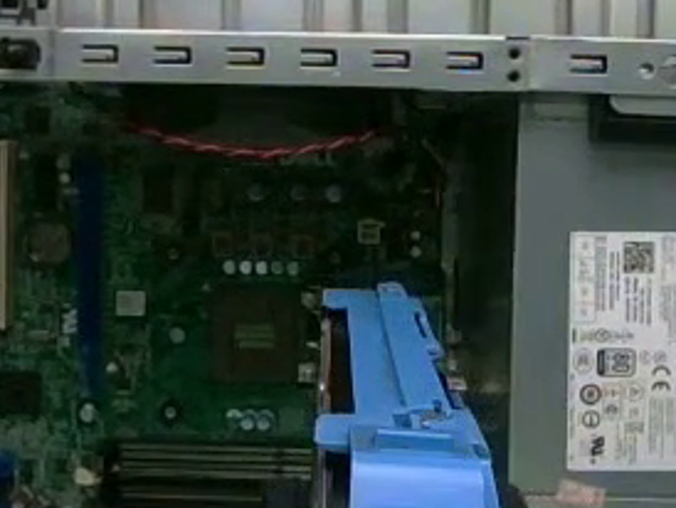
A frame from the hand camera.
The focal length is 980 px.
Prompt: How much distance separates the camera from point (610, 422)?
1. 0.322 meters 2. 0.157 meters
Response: 1

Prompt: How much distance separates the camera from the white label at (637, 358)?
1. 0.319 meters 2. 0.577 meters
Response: 1

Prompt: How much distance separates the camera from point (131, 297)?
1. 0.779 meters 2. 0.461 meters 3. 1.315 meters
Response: 2

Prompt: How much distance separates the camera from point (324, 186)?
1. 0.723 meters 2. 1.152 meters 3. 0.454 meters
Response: 3

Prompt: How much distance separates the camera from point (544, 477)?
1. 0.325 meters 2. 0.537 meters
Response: 1

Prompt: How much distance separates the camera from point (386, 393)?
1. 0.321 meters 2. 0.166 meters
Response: 2

